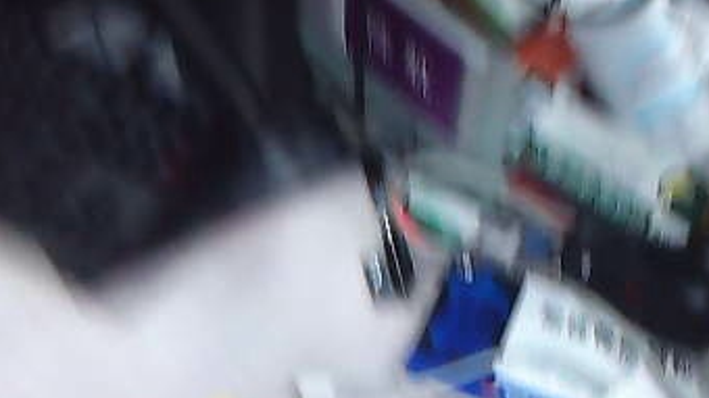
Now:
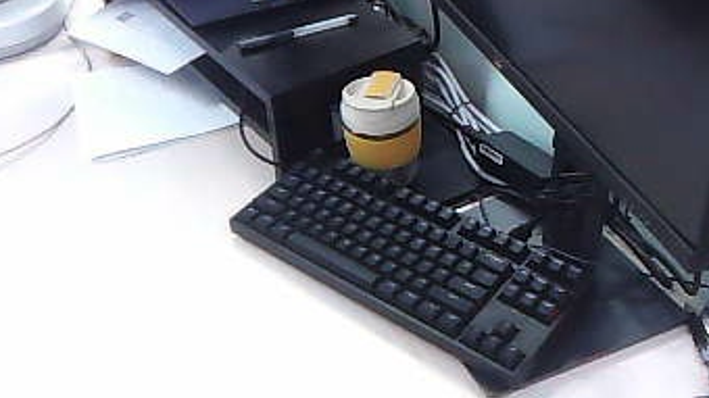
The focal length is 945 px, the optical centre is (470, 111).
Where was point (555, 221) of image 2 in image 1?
[187, 34]
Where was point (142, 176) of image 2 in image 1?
out of view
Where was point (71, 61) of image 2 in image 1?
out of view
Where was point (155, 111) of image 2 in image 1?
out of view
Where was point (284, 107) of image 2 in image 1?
out of view
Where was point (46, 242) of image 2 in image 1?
out of view
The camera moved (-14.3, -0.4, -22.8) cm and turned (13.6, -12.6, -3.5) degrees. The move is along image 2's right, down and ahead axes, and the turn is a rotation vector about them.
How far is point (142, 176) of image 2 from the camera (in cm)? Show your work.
Same point in image 1: out of view, so can't triangulate
Estimated depth ~ 108.1 cm
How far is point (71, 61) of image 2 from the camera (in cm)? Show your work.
Same point in image 1: out of view, so can't triangulate
Estimated depth ~ 128.4 cm
